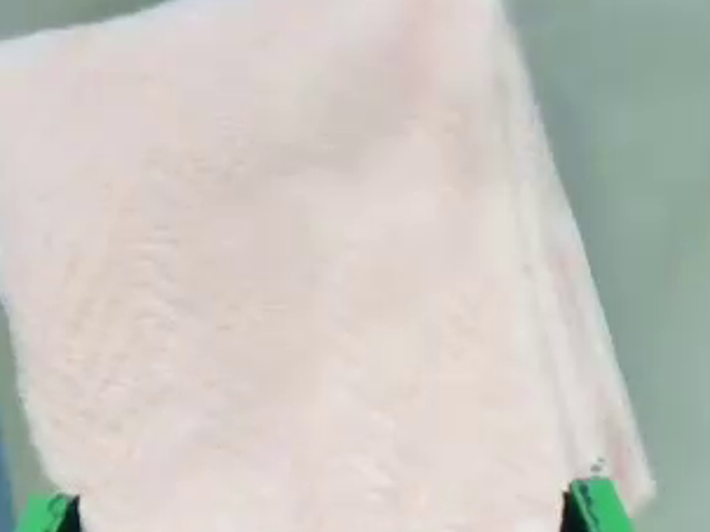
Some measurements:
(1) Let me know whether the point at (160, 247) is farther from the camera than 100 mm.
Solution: yes
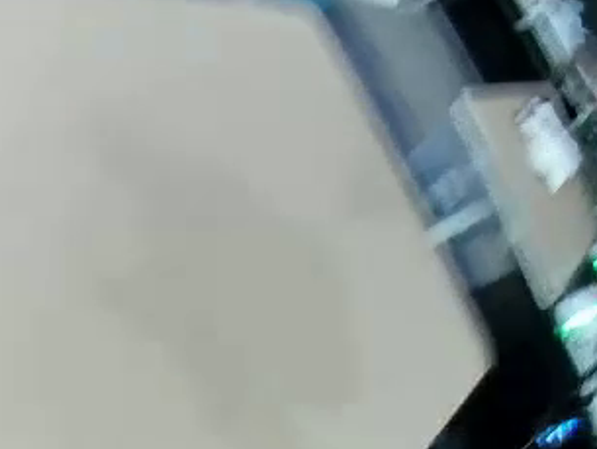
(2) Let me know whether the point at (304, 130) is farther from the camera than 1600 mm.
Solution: no
